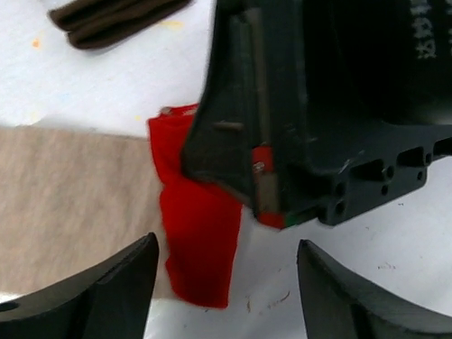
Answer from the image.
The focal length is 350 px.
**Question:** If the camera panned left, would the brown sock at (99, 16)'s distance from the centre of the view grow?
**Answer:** no

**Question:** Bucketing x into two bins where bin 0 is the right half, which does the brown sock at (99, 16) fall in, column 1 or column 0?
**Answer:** column 1

